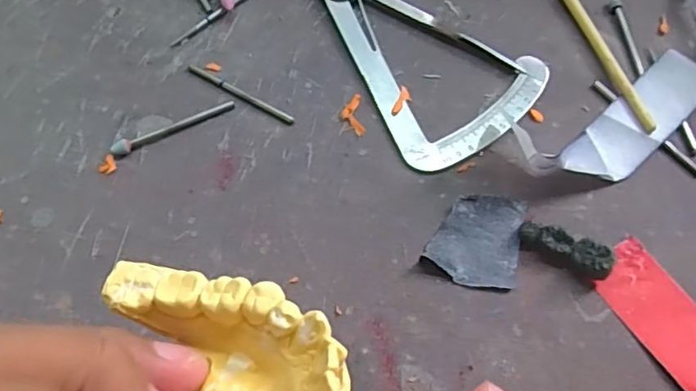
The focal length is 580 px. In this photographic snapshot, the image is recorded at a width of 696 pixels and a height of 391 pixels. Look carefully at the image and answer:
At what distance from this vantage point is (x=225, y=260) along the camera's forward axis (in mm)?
174

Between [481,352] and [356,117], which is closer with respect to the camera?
[481,352]

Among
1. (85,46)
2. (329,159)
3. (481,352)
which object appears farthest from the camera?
(85,46)

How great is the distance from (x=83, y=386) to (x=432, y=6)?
6.78 inches

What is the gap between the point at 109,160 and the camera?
187 mm

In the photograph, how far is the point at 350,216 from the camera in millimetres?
180

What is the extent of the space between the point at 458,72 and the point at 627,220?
0.241ft

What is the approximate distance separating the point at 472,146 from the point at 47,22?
0.163m

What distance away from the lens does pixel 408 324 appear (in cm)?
16.5

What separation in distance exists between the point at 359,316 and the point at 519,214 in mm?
58

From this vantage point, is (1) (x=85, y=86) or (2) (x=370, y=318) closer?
(2) (x=370, y=318)

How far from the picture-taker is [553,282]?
170 mm

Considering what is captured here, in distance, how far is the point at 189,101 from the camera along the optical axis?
0.199m

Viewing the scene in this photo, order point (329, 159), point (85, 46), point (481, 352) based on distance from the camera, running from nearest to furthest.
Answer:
point (481, 352), point (329, 159), point (85, 46)

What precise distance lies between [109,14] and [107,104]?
1.65 inches

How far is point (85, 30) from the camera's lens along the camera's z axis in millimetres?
212

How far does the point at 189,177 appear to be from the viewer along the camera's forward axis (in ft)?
0.610

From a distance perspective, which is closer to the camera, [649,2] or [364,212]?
[364,212]

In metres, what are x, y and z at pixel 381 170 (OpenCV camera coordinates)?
(0.011, -0.008, 0.186)

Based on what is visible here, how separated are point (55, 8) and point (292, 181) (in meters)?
0.119

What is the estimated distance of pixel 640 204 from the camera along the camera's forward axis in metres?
0.181

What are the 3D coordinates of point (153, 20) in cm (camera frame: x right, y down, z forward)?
(-7.3, -6.6, 21.4)

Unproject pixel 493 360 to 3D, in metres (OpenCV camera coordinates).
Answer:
(0.040, 0.045, 0.161)
